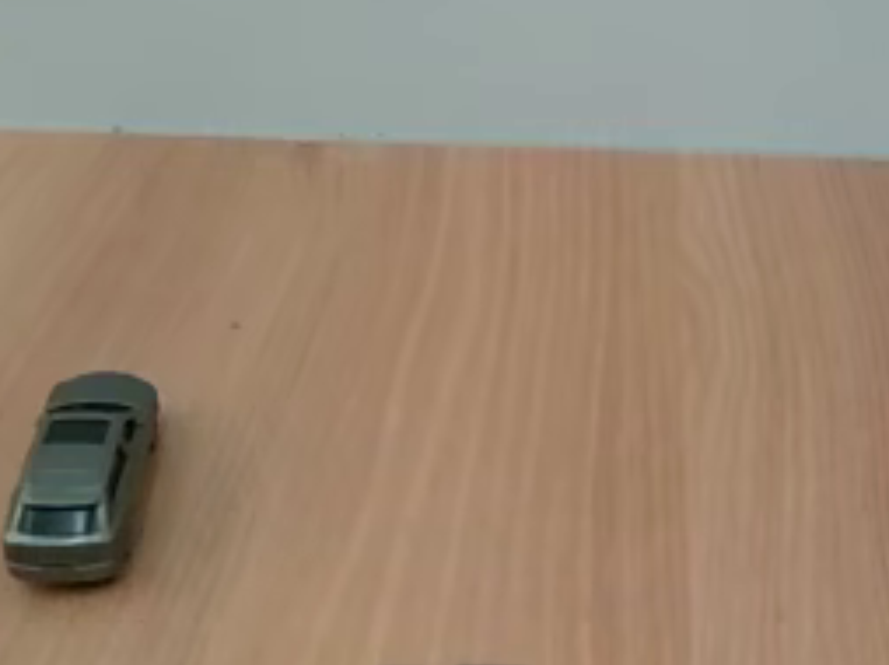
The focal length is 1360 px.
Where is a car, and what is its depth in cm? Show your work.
Pixel: (82, 491)
Edges: (27, 465), (146, 494)
Span in pixels = sqrt((146 - 27)^2 + (494 - 465)^2) = 122 px
Physical span ≈ 2.6 cm
Depth = focal length * physical span / span in pixels = 1360 * 2.6 / 122 = 29.0 cm
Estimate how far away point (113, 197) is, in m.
0.448
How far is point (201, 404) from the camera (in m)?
0.358
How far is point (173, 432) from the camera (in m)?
0.348
